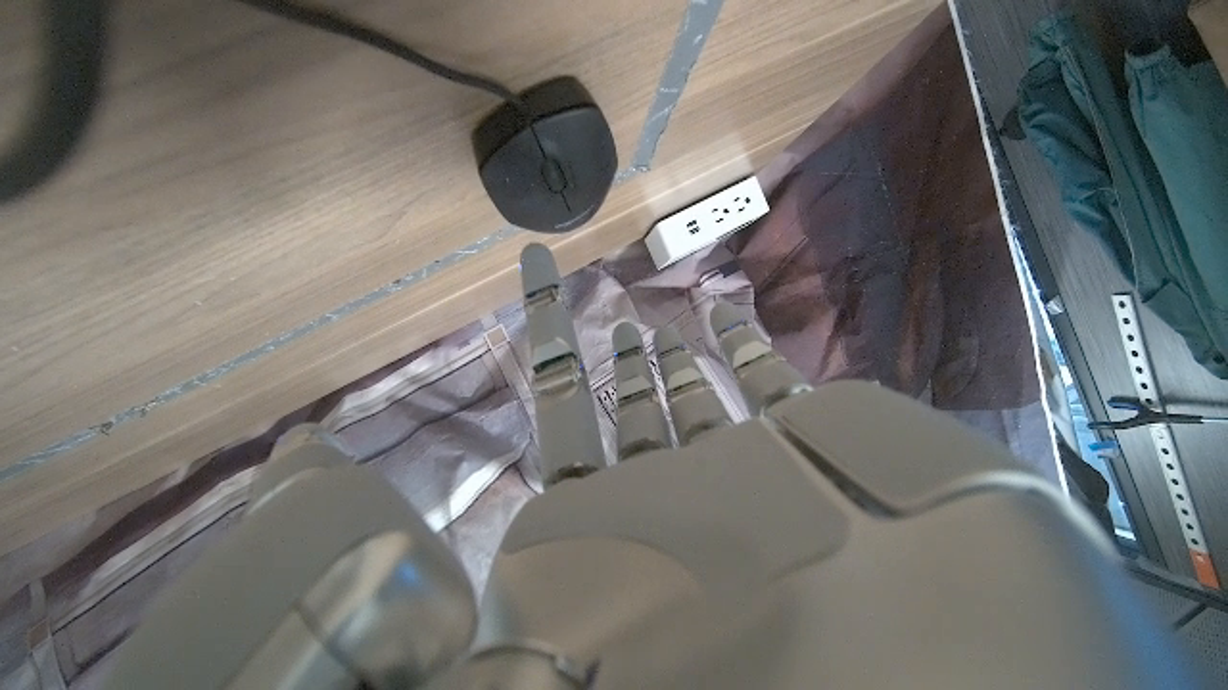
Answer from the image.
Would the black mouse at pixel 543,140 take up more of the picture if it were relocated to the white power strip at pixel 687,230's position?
no

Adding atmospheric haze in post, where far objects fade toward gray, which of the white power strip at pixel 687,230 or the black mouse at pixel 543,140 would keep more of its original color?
the black mouse

